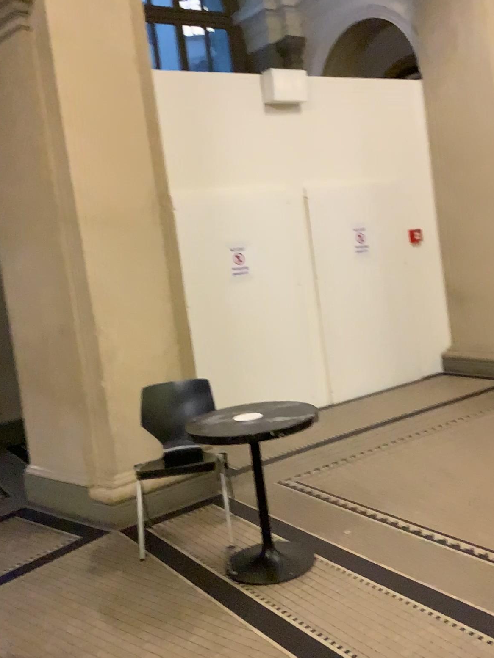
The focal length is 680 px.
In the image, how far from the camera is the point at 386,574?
10.1ft

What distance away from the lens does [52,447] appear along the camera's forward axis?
4.53 meters

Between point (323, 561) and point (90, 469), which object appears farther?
point (90, 469)

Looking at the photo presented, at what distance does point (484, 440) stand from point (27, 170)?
3.57 meters

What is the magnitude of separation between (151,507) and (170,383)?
2.49 feet

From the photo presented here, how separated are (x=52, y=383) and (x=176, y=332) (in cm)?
87

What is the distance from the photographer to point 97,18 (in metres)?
4.06

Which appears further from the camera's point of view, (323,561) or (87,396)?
(87,396)

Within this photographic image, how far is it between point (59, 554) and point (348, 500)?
1642 millimetres

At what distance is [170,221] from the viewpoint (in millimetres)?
4519

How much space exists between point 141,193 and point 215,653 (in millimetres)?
2673

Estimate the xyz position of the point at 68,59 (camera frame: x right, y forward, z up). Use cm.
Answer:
(-106, 397, 161)

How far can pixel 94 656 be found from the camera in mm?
2755

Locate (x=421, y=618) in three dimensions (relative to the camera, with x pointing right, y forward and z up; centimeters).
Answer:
(68, 269, -113)

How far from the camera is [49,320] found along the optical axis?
14.3 feet

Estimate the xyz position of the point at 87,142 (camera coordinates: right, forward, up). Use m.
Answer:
(-0.97, 4.07, 1.14)

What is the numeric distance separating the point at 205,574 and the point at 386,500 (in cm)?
117

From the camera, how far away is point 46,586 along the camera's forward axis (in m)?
3.41

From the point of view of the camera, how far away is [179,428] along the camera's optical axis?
395 cm

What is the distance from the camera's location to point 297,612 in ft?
9.42
